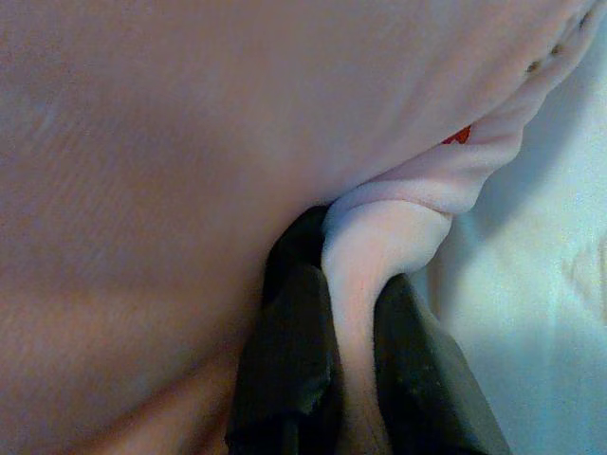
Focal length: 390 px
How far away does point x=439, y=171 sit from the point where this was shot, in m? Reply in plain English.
From the lens, point x=439, y=171 is about 0.084 m away.
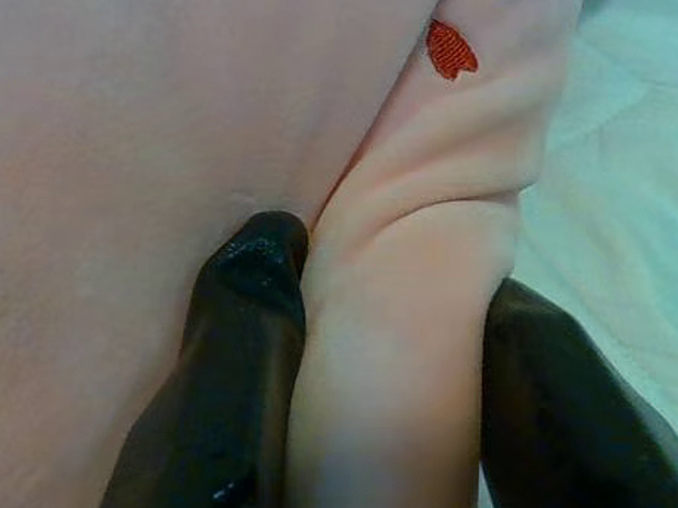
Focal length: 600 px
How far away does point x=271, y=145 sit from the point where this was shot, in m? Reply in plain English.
From the lens, point x=271, y=145 is about 0.096 m away.
